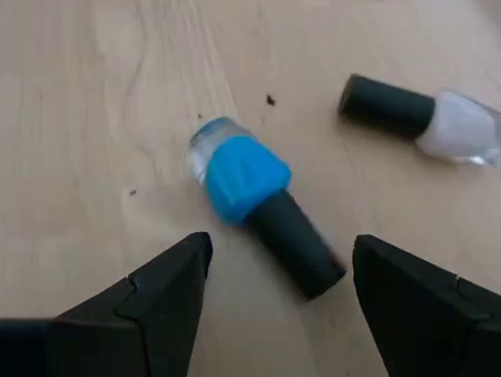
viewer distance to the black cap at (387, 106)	13.3 centimeters
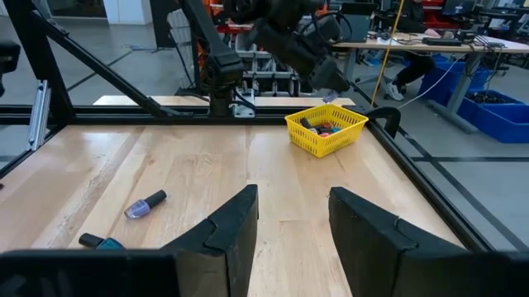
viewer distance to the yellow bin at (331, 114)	64.6 centimeters
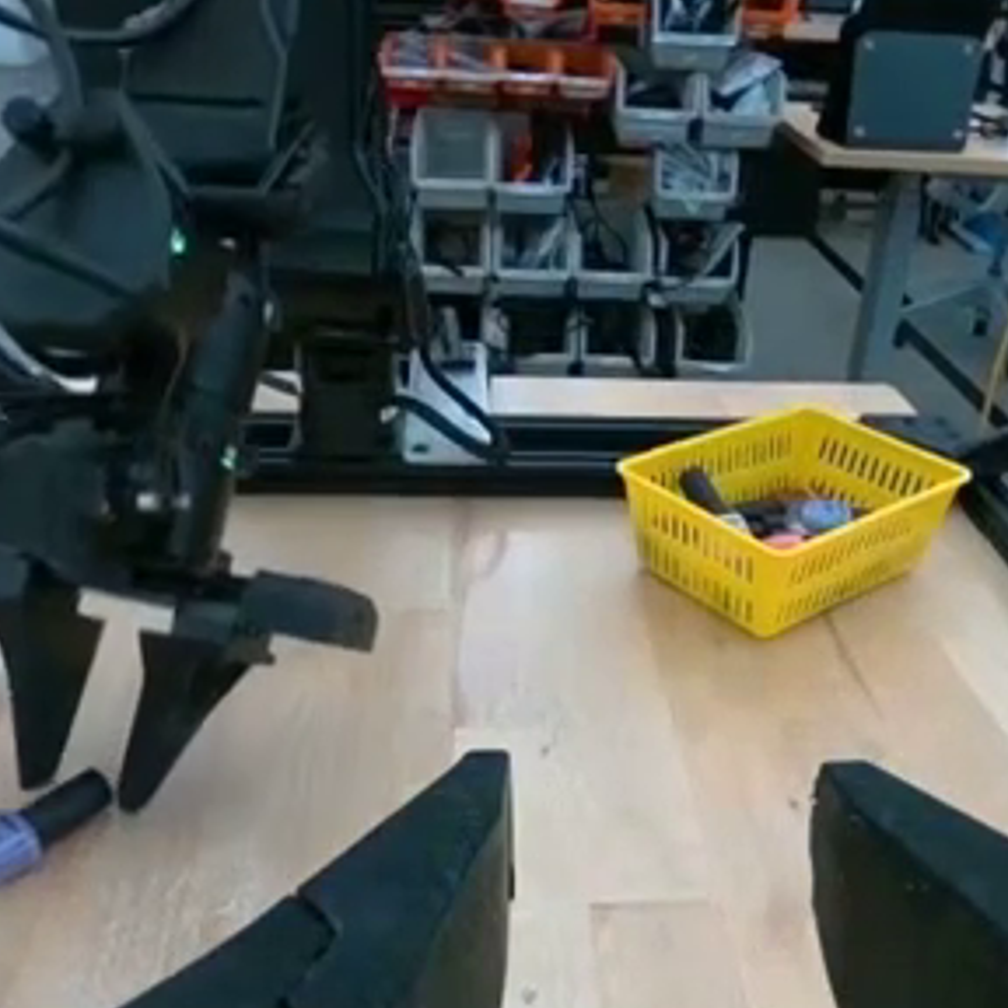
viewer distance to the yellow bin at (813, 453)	64.7 centimeters
